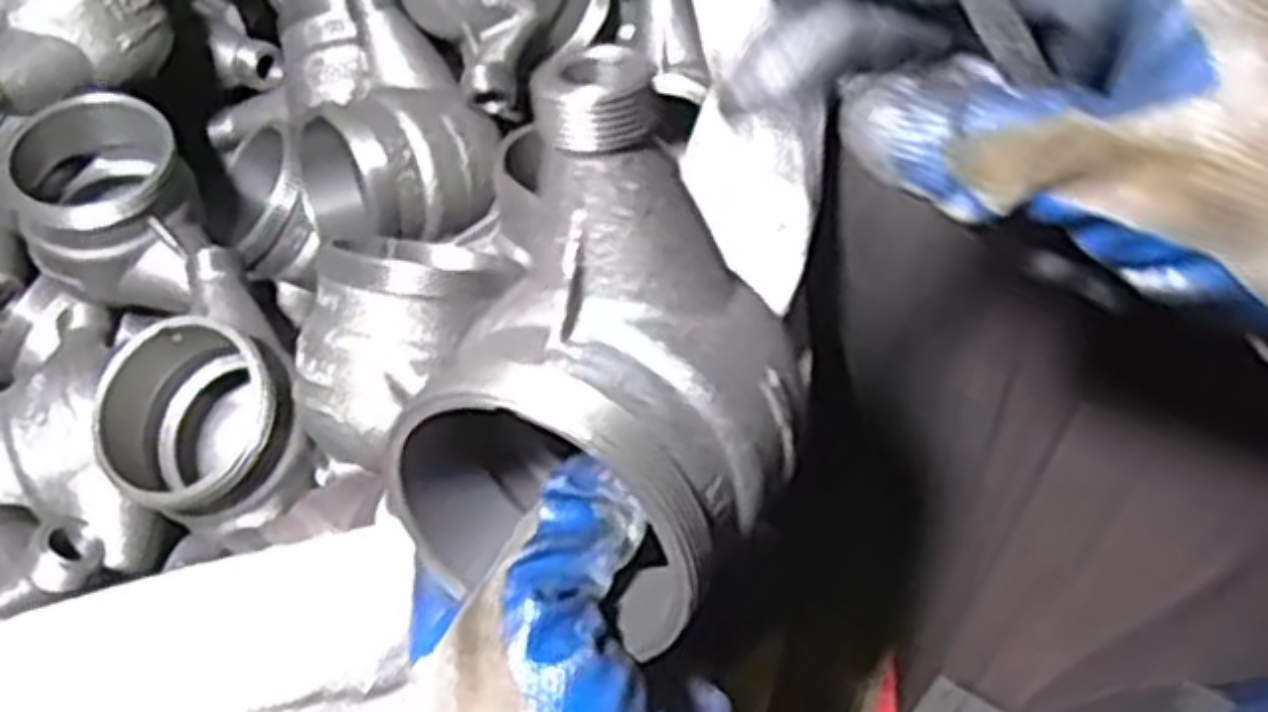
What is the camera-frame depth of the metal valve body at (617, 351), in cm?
28.5
